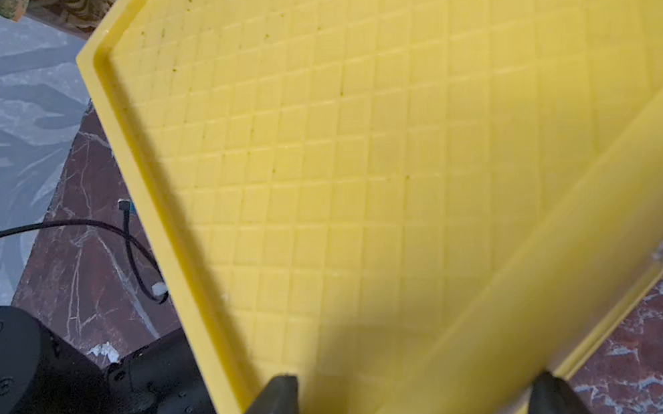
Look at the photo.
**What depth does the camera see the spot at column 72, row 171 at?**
~649 millimetres

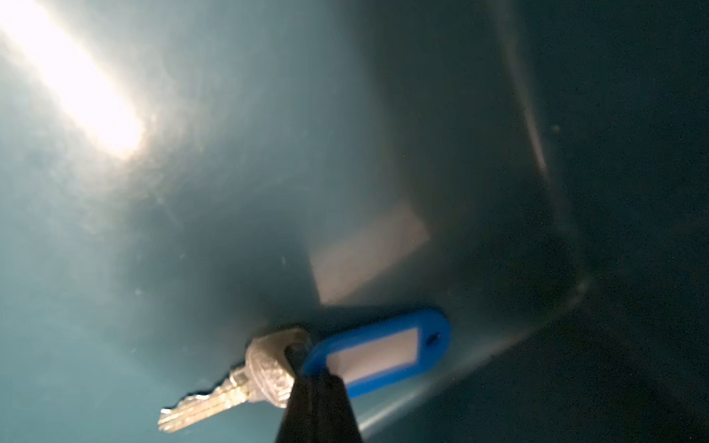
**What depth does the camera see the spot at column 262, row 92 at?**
~69 millimetres

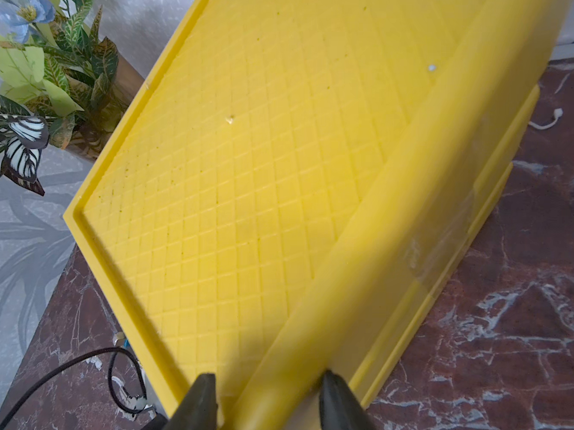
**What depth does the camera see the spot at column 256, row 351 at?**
~100 millimetres

